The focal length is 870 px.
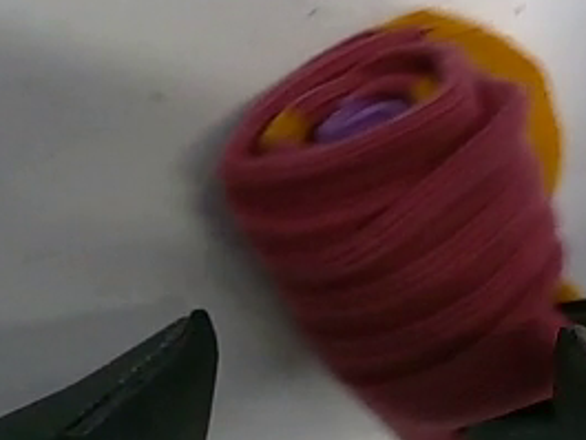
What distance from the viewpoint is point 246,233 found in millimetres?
158

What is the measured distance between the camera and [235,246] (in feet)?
0.572

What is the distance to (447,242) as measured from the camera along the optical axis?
5.78 inches

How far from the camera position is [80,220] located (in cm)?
15.6

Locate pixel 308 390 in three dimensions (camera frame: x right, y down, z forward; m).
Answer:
(0.004, 0.038, 0.194)

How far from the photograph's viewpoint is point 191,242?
0.553ft

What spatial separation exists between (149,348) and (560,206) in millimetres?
136

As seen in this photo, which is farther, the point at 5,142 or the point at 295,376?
the point at 295,376

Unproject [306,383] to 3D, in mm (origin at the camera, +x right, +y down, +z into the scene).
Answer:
(3, 36, 193)

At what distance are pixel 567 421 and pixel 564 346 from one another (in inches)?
0.49

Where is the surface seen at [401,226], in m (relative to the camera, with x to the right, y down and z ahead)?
(0.018, 0.001, 0.144)

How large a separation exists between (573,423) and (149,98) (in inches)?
3.56

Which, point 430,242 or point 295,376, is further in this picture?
point 295,376

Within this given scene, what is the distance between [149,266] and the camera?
0.165 m

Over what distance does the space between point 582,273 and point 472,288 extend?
106 mm

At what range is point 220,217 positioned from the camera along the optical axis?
171 millimetres

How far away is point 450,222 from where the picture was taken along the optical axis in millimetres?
146

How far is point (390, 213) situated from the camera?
5.68 inches

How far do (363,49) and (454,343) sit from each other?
58mm
